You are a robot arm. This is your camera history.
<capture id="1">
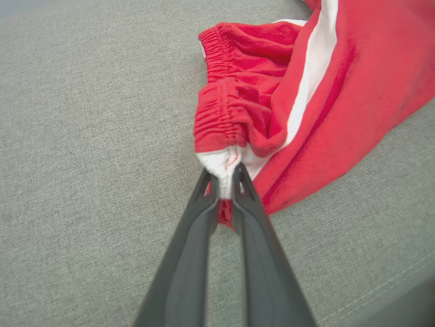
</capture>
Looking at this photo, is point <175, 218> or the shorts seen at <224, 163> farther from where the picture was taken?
Point <175, 218>

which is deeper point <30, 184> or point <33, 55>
Point <33, 55>

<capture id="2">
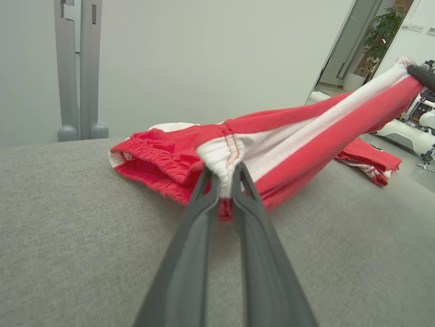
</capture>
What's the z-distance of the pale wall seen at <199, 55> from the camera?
61.6 centimetres

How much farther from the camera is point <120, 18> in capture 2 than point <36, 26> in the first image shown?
18.3 centimetres

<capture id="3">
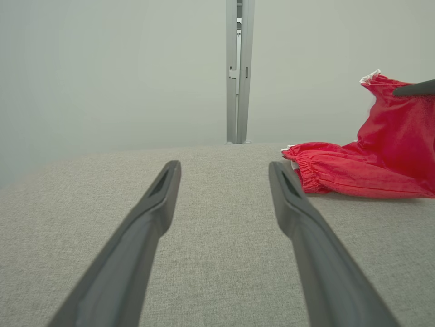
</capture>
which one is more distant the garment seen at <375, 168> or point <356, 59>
Point <356, 59>

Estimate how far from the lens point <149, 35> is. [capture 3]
64.1 centimetres

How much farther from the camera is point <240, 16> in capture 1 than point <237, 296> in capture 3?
3.6 centimetres

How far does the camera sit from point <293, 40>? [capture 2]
80.4 centimetres

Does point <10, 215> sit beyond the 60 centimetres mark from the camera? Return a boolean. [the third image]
False

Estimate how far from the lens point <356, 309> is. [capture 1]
14.9 centimetres

